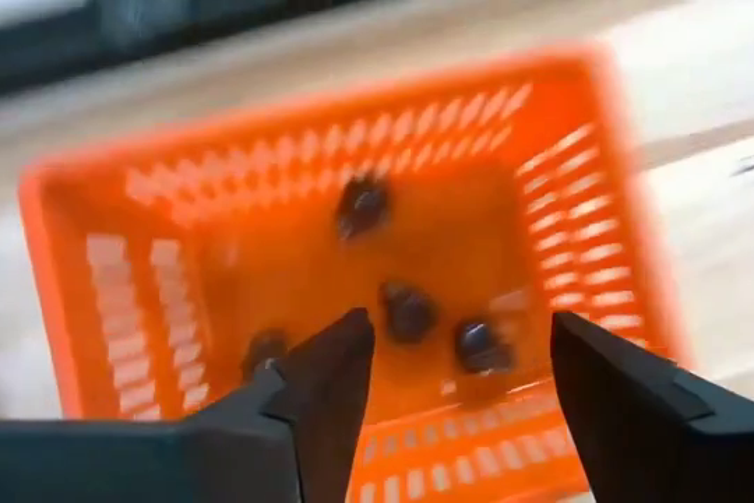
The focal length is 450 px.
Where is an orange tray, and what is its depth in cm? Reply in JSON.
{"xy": [190, 253], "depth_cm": 15.6}
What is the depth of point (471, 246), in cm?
16.8
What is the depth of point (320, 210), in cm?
16.3
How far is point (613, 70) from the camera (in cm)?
17.8
